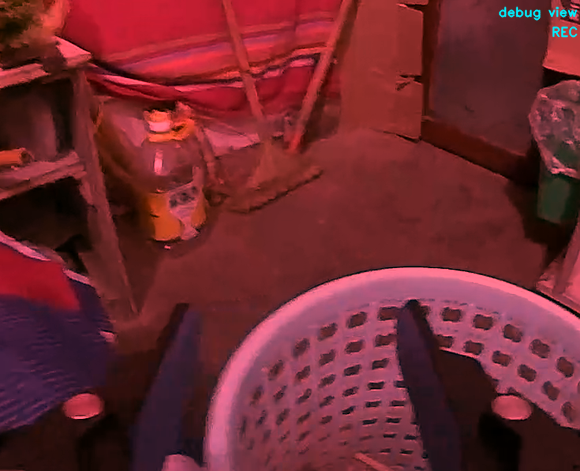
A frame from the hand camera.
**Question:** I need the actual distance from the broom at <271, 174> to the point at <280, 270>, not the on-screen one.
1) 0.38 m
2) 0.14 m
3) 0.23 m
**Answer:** 1

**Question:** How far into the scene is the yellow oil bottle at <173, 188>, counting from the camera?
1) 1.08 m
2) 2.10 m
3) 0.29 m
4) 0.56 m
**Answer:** 1

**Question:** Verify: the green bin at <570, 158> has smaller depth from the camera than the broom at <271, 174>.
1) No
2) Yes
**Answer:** 2

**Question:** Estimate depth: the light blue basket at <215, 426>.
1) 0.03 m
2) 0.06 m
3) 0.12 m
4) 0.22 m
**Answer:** 4

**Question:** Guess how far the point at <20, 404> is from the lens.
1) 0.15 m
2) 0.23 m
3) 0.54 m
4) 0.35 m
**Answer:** 2

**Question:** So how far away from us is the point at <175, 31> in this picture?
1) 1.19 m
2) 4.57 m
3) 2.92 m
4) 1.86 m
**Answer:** 1

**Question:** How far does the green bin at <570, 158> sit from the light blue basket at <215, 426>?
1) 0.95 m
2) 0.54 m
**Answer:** 1

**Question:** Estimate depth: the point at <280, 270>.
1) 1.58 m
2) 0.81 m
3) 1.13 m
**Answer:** 3

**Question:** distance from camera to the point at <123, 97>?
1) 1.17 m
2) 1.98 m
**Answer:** 1

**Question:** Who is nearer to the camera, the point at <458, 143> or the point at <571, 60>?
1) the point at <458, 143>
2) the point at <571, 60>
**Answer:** 2

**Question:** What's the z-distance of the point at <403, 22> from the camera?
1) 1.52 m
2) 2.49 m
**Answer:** 1

